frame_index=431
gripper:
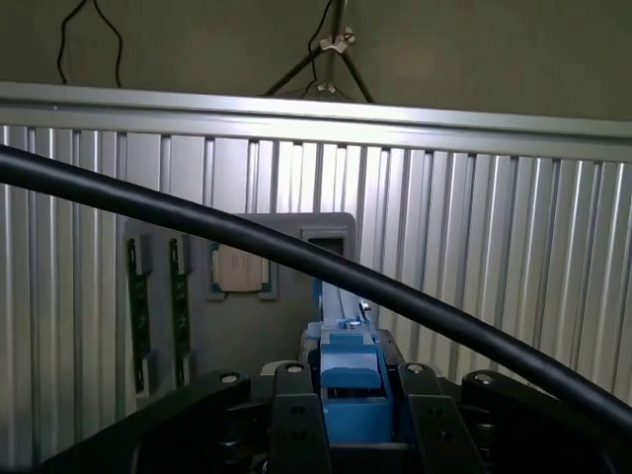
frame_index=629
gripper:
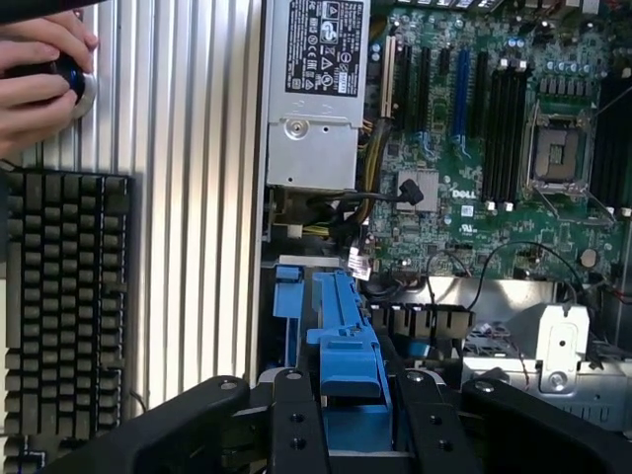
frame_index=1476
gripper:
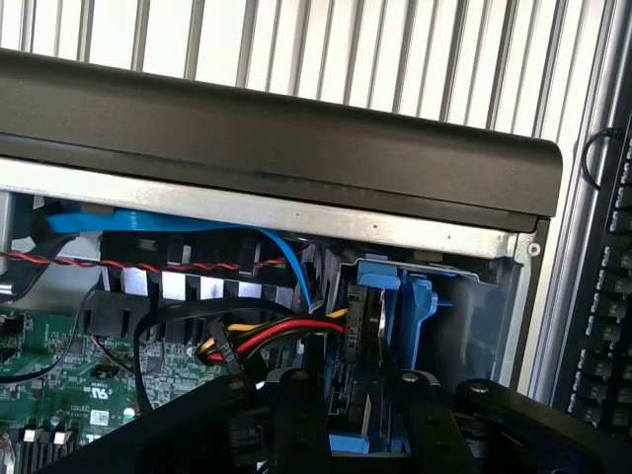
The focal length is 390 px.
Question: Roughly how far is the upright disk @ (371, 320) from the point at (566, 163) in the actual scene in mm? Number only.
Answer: 267

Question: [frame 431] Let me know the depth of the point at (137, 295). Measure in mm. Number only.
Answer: 330

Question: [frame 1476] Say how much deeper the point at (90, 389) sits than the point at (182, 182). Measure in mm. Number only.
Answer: 157

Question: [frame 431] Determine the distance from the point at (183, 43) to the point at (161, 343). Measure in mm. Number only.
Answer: 1108

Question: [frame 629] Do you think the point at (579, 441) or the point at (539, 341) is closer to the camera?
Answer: point at (579, 441)

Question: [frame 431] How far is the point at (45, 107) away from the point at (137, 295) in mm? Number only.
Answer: 188

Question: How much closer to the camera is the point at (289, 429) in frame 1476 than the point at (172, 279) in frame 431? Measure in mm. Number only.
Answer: 242

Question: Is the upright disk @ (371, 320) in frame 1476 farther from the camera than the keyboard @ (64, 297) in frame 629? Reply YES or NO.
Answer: NO

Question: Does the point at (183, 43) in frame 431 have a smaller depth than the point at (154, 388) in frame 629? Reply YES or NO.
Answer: NO

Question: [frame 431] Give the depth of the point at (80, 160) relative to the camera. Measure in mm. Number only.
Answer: 345

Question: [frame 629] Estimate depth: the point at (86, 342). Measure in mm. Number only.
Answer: 415

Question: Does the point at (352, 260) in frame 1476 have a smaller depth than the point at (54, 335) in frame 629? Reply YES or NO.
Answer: YES

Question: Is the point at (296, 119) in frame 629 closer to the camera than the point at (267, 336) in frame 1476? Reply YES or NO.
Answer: NO

